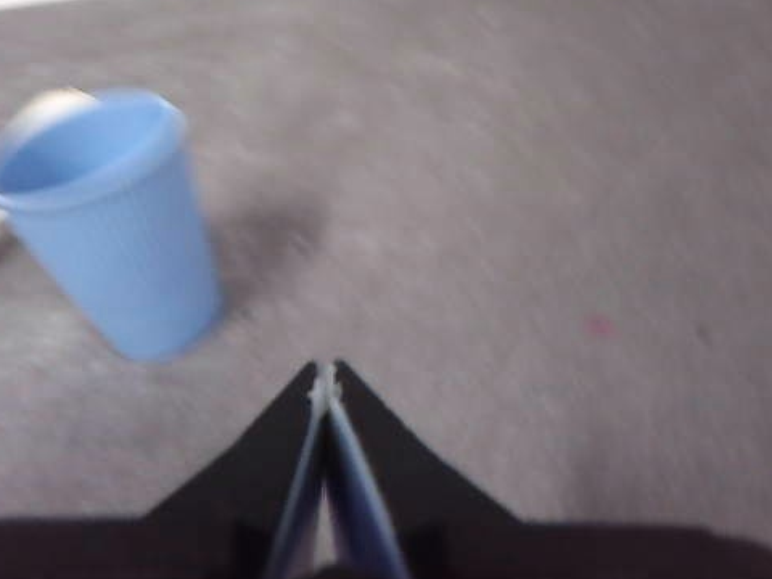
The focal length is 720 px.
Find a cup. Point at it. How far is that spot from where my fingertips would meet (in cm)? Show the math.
Where the fingertips would meet: pixel (325, 380), depth ≈ 13.4 cm
Cup: pixel (94, 187), depth ≈ 25.4 cm
Ahead = object depth - fingertip depth = 25.4 - 13.4 = 12.0 cm
Right of the fingertips ≈ -8.1 cm
Down from the fingertips ≈ -4.5 cm
Distance = sqrt(ahead^2 + right^2 + down^2) = sqrt(12.0^2 + (-8.1)^2 + (-4.5)^2) = 15.2 cm
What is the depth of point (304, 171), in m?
0.436
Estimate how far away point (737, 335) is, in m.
0.273
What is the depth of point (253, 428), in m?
0.102
